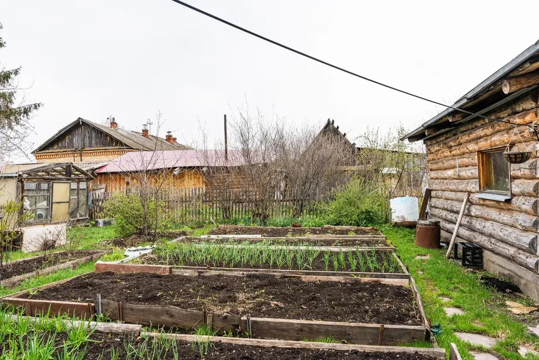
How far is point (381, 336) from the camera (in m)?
2.973
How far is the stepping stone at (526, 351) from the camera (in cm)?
321.7
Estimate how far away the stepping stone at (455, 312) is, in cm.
430.7
